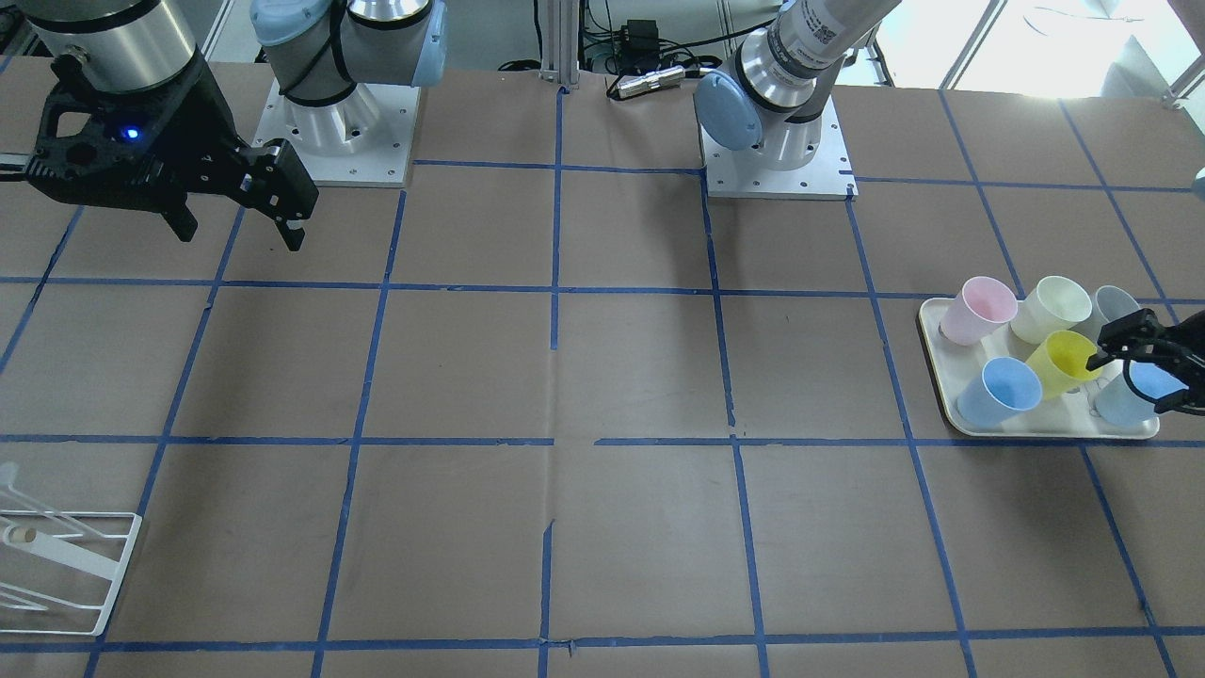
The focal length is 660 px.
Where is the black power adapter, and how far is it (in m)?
(642, 32), 2.284 m
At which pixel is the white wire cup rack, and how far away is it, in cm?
(24, 539), 59.9 cm
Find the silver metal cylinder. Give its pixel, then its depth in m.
(633, 87), 1.169 m
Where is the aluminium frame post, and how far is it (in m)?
(560, 64), 1.160 m
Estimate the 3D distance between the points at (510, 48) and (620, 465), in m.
1.892
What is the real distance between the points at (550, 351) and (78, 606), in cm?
60.7
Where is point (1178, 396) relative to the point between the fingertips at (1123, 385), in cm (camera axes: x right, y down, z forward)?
4.2, 1.1, -2.8
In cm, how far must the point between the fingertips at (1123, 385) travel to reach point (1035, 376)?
9.3
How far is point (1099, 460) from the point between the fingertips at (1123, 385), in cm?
13.7
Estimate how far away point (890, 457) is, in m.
0.865
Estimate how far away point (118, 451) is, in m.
0.818
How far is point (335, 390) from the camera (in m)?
0.872
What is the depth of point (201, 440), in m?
0.832
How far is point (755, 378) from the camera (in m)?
0.911
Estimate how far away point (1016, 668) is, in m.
0.744
